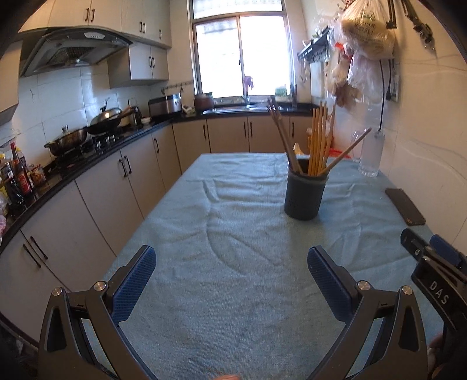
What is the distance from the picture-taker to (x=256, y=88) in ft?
6.026

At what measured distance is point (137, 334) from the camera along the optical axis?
15.6 cm

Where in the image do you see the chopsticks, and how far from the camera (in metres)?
(318, 140), 0.318 metres

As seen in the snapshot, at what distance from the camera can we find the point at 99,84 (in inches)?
42.14

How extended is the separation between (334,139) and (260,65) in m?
1.256

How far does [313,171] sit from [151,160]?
1.281 metres

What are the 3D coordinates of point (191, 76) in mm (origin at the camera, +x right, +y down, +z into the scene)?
(-482, -1398, 1759)

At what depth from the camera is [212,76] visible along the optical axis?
1843mm

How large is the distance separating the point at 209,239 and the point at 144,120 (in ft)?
5.651

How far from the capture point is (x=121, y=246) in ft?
3.179

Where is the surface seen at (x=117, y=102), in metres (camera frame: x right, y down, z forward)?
(-1.171, -0.944, 1.369)

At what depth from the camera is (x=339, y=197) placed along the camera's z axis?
38.8 centimetres

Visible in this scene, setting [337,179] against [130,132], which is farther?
[130,132]

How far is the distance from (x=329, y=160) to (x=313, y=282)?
1.691 ft

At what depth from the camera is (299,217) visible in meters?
0.334

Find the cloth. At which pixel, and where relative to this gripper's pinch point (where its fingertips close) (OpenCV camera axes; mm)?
(233,234), offset (3, 36, 188)

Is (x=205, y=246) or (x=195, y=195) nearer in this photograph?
(x=205, y=246)

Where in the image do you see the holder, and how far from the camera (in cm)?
(305, 190), 29.9 cm

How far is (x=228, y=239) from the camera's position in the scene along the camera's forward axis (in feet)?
1.012

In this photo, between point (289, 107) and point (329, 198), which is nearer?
point (329, 198)
